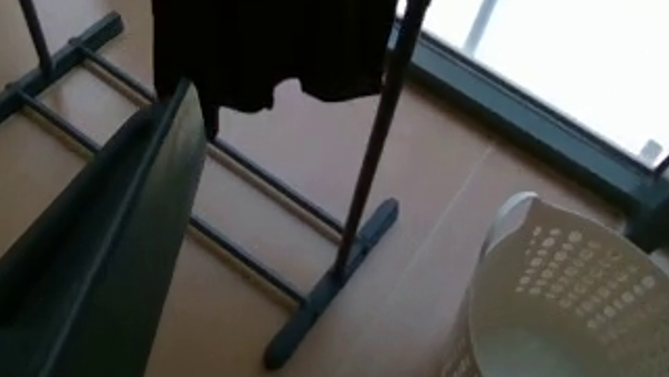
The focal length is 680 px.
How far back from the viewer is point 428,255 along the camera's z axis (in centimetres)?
137.6

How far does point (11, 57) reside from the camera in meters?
1.462

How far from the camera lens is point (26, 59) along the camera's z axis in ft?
4.810

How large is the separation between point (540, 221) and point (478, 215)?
0.380 meters

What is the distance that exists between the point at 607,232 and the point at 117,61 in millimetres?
1095

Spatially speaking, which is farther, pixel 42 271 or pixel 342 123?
pixel 342 123

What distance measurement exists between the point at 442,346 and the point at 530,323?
6.78 inches

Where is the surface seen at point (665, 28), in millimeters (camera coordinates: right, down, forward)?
(697, -336, 1329)

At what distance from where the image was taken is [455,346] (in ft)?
3.458

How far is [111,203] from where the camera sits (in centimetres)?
13.2

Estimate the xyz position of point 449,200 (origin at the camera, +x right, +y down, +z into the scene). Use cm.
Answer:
(25.3, 2.7, 145.1)

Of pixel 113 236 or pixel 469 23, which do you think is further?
pixel 469 23

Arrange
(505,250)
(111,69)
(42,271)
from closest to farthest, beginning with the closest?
(42,271)
(505,250)
(111,69)

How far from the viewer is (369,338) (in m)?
1.266

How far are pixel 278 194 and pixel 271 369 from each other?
1.175ft

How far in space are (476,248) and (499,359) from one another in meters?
0.253

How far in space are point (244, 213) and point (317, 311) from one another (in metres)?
0.257

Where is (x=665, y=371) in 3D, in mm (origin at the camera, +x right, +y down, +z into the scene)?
(550, 304, 1078)

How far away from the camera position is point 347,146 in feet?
4.897

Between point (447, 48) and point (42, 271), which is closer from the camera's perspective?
point (42, 271)

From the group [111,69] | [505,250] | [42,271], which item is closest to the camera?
[42,271]

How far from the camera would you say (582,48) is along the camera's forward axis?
1488 mm

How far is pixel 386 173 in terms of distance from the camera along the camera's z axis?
1463 mm
